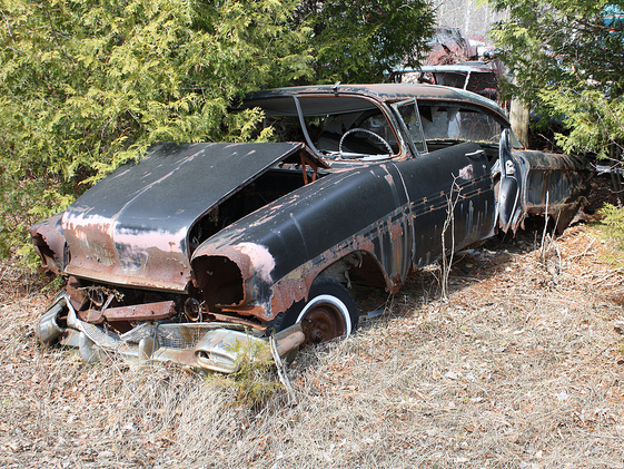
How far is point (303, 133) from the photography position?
207 inches

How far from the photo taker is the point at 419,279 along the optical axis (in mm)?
5310

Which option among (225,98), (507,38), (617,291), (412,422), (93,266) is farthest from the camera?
(507,38)

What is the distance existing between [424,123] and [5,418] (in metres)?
3.90

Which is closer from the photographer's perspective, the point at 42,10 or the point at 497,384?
the point at 497,384

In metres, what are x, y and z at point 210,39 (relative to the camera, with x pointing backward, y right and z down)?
(-5.44, -0.94, -1.81)

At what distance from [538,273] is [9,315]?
455cm

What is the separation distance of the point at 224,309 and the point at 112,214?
1028 mm

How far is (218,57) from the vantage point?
17.7ft

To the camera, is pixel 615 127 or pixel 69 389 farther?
pixel 615 127

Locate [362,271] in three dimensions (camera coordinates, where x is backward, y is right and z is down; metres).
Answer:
(-4.25, 0.37, 0.27)

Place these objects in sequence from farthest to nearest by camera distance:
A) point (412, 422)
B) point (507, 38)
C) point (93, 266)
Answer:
point (507, 38) > point (93, 266) > point (412, 422)

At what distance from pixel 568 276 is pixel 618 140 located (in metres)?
2.16

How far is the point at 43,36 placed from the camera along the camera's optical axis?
17.3 ft

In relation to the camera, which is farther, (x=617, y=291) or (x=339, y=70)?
(x=339, y=70)

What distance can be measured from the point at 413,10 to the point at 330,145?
368 centimetres

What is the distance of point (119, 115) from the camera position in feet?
17.5

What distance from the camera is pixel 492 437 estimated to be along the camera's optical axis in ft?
10.0

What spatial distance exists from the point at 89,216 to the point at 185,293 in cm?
98

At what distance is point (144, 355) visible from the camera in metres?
3.56

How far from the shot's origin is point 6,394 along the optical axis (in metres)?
3.68

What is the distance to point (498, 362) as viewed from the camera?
3788 mm

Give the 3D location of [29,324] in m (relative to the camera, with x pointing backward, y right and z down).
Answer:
(-4.57, -2.20, 0.70)
